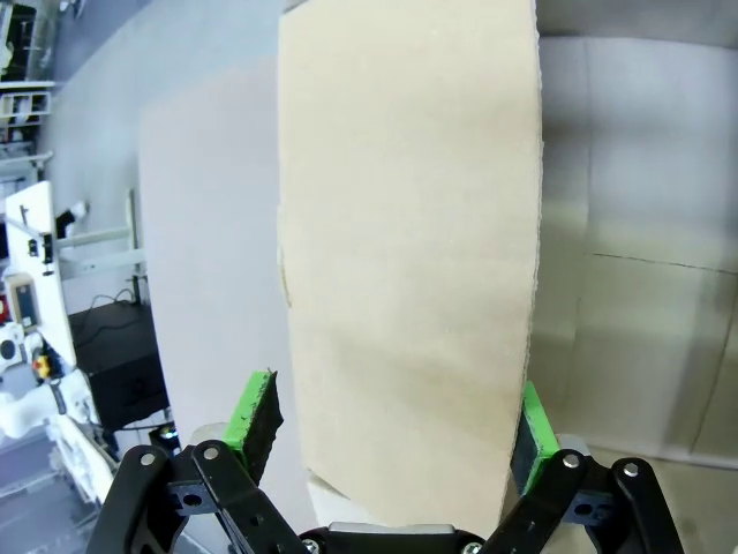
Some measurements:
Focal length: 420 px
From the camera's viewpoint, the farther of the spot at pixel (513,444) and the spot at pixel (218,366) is the spot at pixel (218,366).
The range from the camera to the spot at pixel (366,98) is 140 mm.
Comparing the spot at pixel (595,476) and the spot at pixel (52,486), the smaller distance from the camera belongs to the spot at pixel (595,476).
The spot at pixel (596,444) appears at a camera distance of 223 mm.
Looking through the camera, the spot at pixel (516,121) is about 106 mm away.
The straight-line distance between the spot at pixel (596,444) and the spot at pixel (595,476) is 167 mm.
